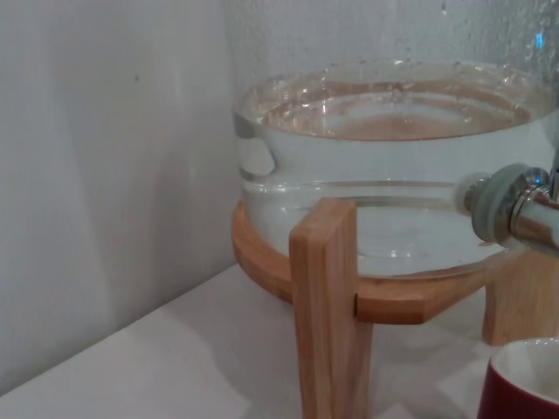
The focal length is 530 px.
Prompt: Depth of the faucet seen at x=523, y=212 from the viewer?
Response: I'd estimate 0.197 meters.

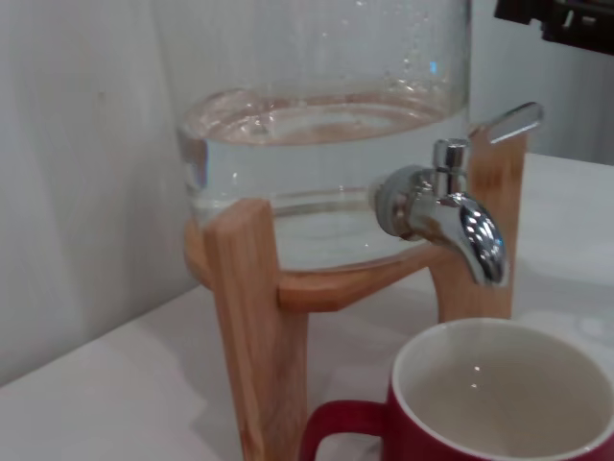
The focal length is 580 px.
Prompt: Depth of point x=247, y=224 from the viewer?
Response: I'd estimate 0.232 meters.

